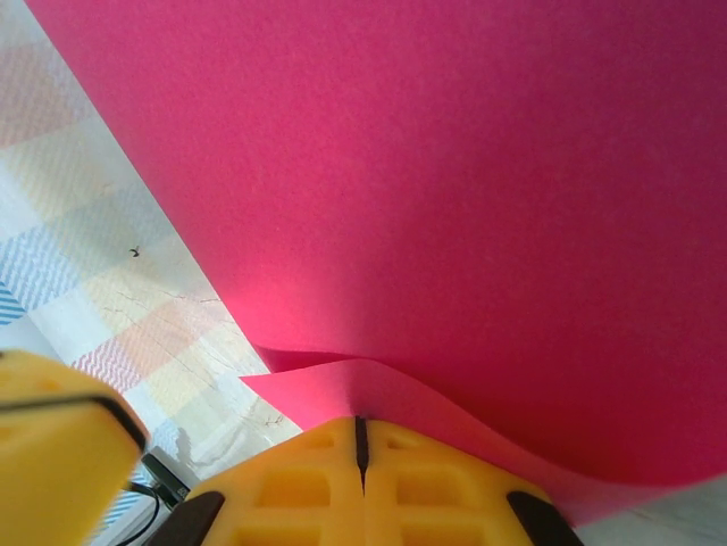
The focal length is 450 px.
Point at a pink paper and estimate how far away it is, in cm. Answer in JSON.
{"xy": [316, 395], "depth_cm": 9.8}
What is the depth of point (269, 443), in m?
0.15
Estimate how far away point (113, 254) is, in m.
0.14
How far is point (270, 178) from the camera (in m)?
0.07
